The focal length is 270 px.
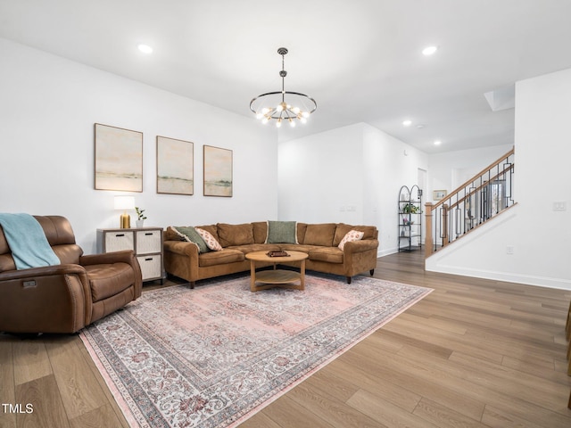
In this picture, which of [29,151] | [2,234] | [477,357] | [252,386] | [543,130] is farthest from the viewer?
[543,130]

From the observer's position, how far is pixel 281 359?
1.93m

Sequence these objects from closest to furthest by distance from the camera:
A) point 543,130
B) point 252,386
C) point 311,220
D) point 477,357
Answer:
point 252,386 < point 477,357 < point 543,130 < point 311,220

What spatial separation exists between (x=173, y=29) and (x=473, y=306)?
4.45 metres

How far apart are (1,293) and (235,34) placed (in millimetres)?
3213

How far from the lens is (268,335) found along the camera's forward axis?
2.31 metres

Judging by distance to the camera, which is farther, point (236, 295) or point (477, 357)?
point (236, 295)

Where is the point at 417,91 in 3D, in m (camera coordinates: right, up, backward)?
(2.12, 1.98, -4.37)

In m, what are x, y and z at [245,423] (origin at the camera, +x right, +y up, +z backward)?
(-0.20, -1.04, -1.35)

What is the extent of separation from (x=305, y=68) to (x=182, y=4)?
5.48ft

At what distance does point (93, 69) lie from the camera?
3668 millimetres

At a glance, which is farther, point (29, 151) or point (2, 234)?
point (29, 151)

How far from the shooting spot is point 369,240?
14.4 ft

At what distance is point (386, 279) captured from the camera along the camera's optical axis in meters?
4.25

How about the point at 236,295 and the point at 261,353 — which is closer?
the point at 261,353

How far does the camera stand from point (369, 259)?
4340 mm

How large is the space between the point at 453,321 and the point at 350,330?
1067 mm

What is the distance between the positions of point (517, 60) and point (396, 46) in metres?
1.70

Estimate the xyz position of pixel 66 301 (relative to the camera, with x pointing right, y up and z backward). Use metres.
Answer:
(-1.76, -0.71, -2.19)

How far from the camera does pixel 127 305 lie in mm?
3074

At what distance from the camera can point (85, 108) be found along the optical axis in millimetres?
3596

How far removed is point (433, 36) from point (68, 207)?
4794 millimetres

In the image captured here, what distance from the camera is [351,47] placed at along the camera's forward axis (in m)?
3.19
